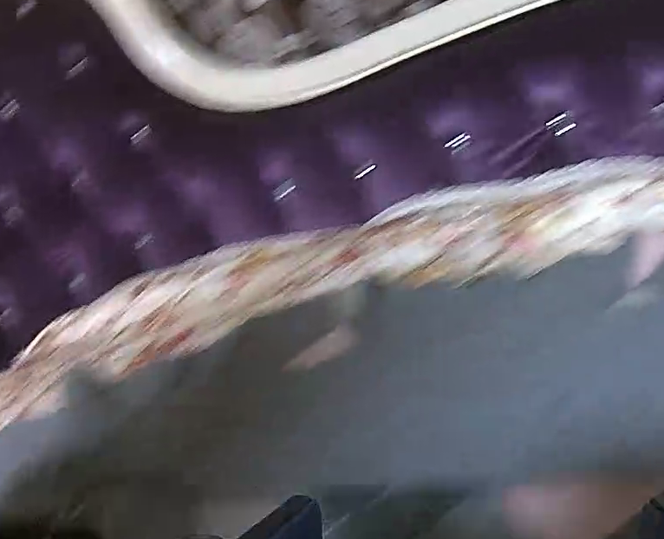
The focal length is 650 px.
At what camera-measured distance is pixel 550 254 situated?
37.5cm

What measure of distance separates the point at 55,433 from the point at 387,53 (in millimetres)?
417

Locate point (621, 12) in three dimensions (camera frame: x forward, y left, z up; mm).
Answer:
(450, -216, 212)

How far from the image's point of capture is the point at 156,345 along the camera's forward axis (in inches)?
19.82

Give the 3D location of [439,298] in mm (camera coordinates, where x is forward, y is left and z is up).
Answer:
(370, -61, -17)

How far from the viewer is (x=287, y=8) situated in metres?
0.64

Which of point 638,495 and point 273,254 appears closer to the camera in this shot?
point 638,495

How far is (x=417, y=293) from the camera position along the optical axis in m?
0.39

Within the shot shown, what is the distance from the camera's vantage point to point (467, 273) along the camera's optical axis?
392 mm

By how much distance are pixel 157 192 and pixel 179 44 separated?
0.17 m

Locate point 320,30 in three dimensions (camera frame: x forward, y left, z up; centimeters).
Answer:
(65.1, 2.1, 25.0)

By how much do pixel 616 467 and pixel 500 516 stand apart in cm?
4.4

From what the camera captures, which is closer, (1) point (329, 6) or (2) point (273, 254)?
(2) point (273, 254)

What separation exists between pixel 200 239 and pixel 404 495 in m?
0.50

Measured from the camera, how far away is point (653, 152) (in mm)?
464

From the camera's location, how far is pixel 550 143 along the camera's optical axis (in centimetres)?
50.1

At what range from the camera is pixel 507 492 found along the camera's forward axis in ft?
0.69

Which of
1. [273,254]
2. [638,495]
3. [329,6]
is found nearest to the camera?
[638,495]

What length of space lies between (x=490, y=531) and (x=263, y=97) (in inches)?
20.95

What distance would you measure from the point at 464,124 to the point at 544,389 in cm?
33.1

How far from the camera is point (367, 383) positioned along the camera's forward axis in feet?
1.03

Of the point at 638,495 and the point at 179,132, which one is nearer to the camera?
the point at 638,495

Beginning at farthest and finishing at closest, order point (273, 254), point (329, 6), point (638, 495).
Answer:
point (329, 6) → point (273, 254) → point (638, 495)
